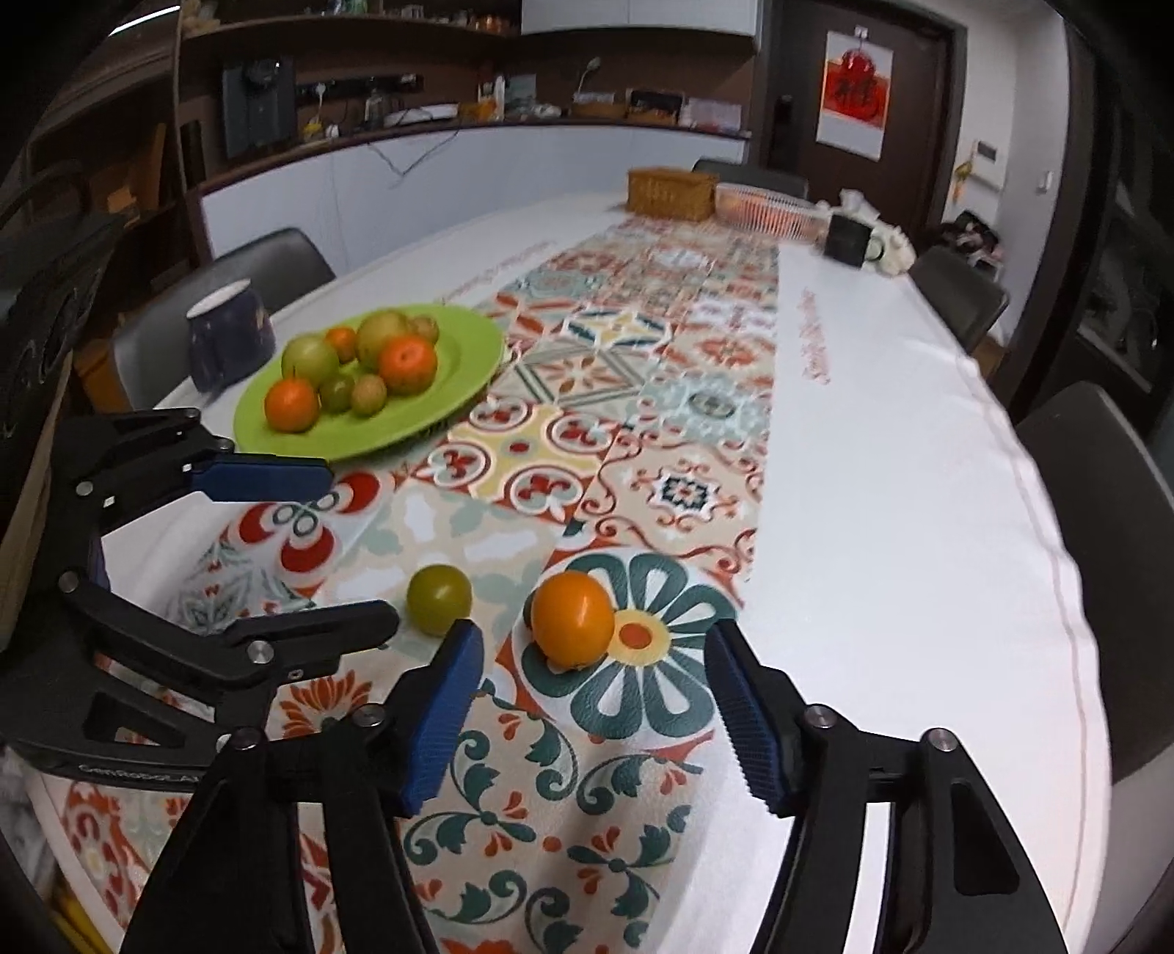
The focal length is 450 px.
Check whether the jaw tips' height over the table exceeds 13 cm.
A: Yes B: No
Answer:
B
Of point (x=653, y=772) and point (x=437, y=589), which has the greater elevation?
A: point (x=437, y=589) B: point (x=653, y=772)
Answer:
A
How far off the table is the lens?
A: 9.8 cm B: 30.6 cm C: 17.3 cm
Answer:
C
